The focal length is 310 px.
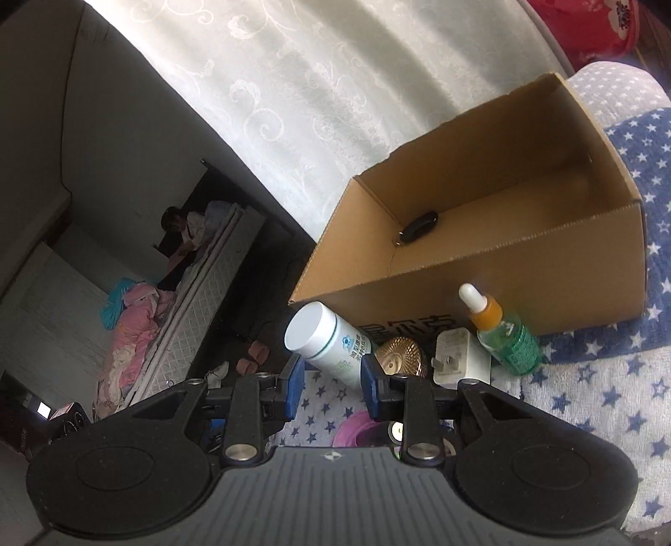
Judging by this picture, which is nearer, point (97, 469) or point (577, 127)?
point (97, 469)

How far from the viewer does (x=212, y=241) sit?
80.59 inches

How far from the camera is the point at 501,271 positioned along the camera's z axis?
16.5cm

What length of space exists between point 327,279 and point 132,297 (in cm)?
215.5

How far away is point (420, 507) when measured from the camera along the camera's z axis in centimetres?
4.2

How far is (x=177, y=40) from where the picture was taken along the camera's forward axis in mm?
398

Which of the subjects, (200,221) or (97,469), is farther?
(200,221)

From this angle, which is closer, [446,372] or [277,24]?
[446,372]

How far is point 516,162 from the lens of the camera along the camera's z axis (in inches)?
11.52

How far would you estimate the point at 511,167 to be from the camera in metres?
0.30

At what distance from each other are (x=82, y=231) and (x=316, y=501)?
462.9 cm

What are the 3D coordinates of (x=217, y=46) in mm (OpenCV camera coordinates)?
(-224, -463, 446)

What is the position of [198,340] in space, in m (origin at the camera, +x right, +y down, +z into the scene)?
(-0.812, 0.334, 1.764)

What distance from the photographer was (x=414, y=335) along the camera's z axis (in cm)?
27.5

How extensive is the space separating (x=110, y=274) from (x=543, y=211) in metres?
4.41

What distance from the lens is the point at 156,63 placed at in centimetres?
32.4

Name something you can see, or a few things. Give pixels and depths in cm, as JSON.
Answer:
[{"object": "box", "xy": [524, 269], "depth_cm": 15.6}, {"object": "key fob", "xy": [420, 224], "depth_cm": 39.9}, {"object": "bottle", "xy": [331, 336], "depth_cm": 26.0}]

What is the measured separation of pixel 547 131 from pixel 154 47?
55.6 cm
